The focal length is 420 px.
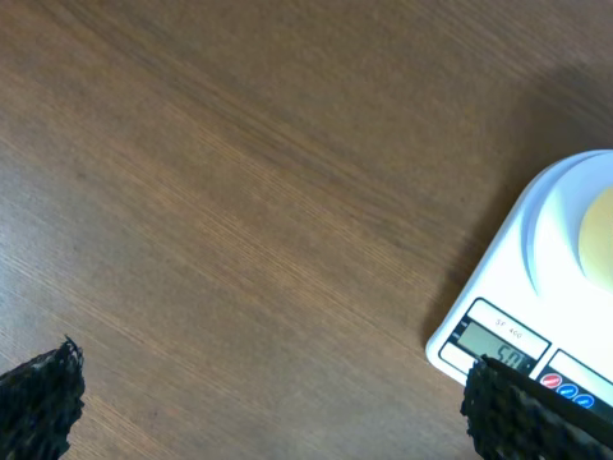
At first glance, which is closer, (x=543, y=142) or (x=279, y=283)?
(x=279, y=283)

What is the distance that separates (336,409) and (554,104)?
0.31 meters

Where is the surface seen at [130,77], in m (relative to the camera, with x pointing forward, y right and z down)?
(0.312, -0.136, -0.118)

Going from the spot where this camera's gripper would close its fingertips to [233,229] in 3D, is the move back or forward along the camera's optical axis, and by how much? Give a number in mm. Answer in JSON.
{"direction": "forward", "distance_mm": 222}

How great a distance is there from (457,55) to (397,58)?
0.166 feet

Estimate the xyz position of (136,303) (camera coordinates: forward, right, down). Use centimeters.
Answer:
(30.5, -12.9, 5.6)

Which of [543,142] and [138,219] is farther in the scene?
[543,142]

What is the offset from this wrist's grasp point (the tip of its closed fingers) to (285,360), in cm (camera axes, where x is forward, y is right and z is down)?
(22.2, -1.0, 6.6)

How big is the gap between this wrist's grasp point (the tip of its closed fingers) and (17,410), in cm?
5.1

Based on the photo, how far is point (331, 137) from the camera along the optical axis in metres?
0.33

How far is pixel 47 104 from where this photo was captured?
304mm

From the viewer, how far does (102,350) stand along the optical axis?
0.30m

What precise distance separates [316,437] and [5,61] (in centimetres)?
37.3

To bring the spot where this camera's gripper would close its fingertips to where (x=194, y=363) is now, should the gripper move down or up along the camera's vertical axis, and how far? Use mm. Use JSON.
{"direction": "down", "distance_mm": 67}

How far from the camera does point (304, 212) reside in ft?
1.06

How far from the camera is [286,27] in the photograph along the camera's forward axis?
0.33 m

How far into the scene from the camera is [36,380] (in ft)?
0.25

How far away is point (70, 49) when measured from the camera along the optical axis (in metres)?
0.31

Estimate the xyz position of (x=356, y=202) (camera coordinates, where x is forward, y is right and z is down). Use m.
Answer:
(0.329, 0.039, -0.021)

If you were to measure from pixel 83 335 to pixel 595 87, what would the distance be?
18.05 inches

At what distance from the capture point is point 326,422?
0.32 m

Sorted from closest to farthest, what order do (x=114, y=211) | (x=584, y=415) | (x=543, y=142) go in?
(x=584, y=415) < (x=114, y=211) < (x=543, y=142)

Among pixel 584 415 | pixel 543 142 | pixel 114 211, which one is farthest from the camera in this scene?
pixel 543 142

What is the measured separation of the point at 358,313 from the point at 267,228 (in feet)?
0.32

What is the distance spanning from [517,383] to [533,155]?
1.035ft

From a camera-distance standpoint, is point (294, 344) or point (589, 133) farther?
point (589, 133)

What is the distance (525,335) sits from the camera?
0.32 m
